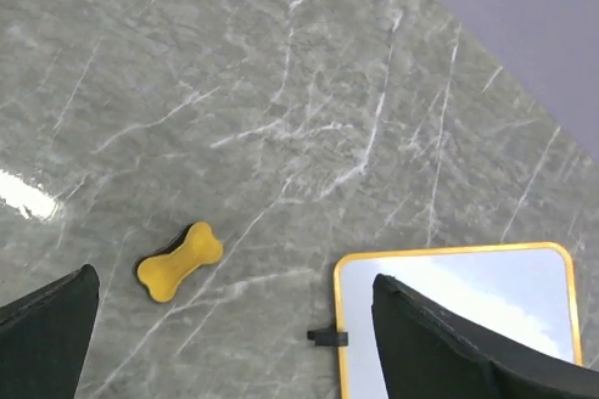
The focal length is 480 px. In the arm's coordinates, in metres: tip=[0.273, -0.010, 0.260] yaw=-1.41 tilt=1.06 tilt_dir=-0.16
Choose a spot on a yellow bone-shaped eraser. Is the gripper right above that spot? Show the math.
Yellow bone-shaped eraser: at (196, 247)
Spot straight below the gripper: (85, 274)
Gap right in the image ~ 0.084 m
Gap up in the image ~ 0.023 m
Image right, in the arm's axes = (cos(yaw), sin(yaw)) = (cos(-1.41), sin(-1.41)) = (0.160, -0.987)
Image up, in the arm's axes = (-sin(yaw), cos(yaw)) = (0.987, 0.160)
Move = gap right * image right + gap up * image up = 0.084 * (0.160, -0.987) + 0.023 * (0.987, 0.160) = (0.036, -0.079) m
Target = tip + move = (0.273, -0.010) + (0.036, -0.079) = (0.309, -0.089) m
Distance to move = sqrt(0.036**2 + (-0.079)**2) = 0.087 m
Lined up (within 0.02 m)? 0.087 >= 0.02, so no
